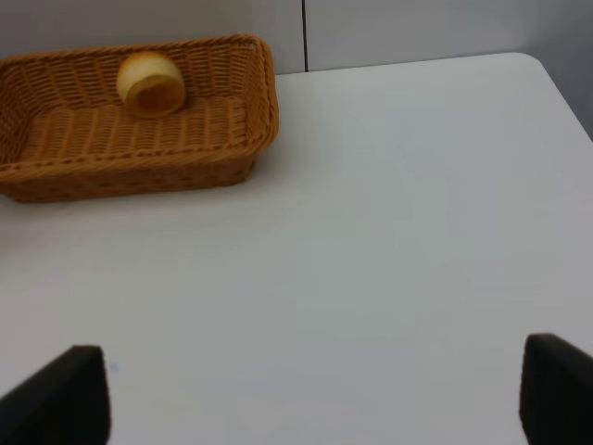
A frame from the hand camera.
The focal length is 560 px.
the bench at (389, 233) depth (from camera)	497 millimeters.
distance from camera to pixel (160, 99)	599 millimeters.
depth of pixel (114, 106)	635 millimeters.
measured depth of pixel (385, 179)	543 millimeters.
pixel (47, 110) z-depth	634 millimeters.
